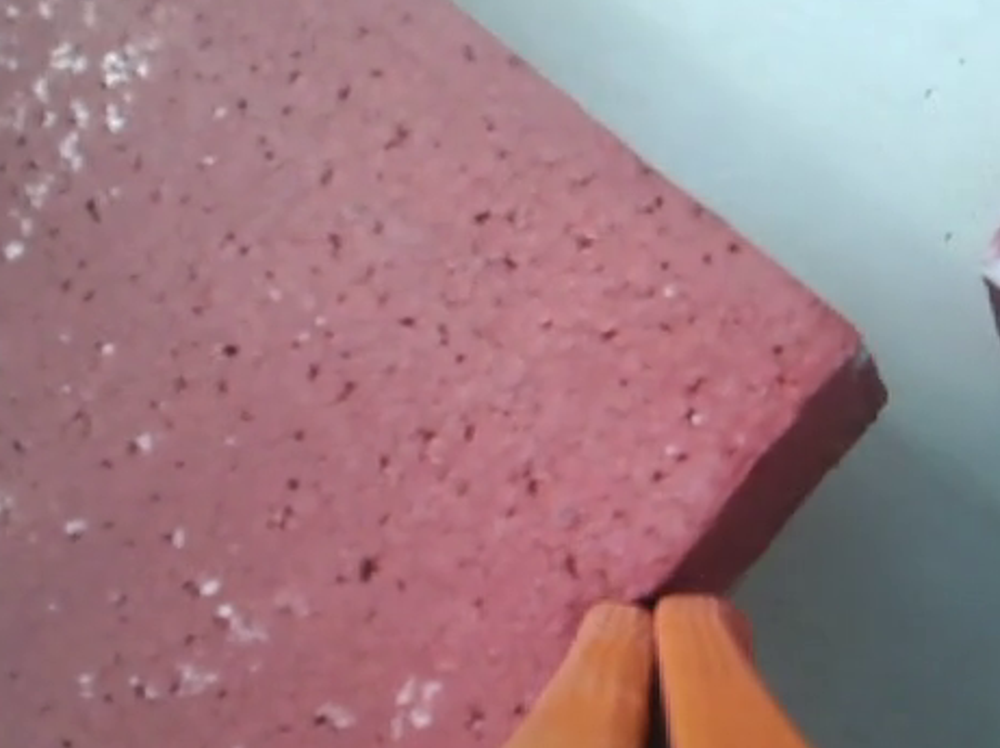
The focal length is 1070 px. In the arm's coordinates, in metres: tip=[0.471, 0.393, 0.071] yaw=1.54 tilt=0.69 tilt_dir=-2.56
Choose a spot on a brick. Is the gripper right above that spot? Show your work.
Brick: at (369, 376)
Where the gripper would land: (831, 653)
Offset right in the picture ≈ -0.039 m
Offset up in the picture ≈ 0.036 m
Picture right, in the arm's axes = (cos(yaw), sin(yaw)) = (cos(1.54), sin(1.54)) = (0.031, 1.000)
Picture up, in the arm's axes = (-sin(yaw), cos(yaw)) = (-1.000, 0.031)
Move = offset right × picture right + offset up × picture up = -0.039 × (0.031, 1.000) + 0.036 × (-1.000, 0.031) = (-0.037, -0.038) m
Goal = tip + move = (0.471, 0.393) + (-0.037, -0.038) = (0.434, 0.355) m
Distance to move = √((-0.037)² + (-0.038)²) = 0.053 m
Lined up (within 0.02 m)? 0.053 ≥ 0.02, so no
